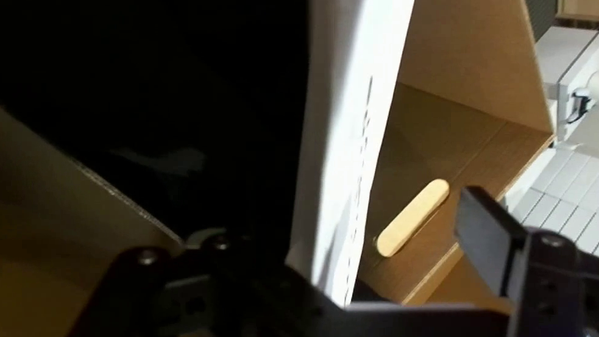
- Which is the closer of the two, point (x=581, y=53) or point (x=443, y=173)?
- point (x=443, y=173)
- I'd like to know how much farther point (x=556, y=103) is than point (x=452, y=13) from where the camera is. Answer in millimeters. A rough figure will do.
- ~1708 mm
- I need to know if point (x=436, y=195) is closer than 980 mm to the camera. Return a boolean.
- true
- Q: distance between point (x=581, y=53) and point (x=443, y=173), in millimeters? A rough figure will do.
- ~2038 mm
